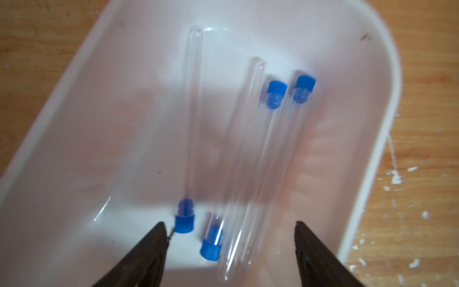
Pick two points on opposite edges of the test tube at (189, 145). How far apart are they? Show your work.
Real size ~ 16.9 cm
Edges: (183, 233), (198, 27)
Size in the image = sqrt((198 - 183)**2 + (233 - 27)**2) = 207 px
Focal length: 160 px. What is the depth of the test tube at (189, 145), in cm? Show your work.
Distance from the camera = focal length * real size / size in the image = 160 * 16.9 / 207 = 13.1 cm
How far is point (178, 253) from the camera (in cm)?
13.3
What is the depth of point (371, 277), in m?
0.151
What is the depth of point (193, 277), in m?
0.133
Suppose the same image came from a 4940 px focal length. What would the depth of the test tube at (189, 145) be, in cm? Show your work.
Distance from the camera = focal length * real size / size in the image = 4940 * 16.9 / 207 = 403.3 cm
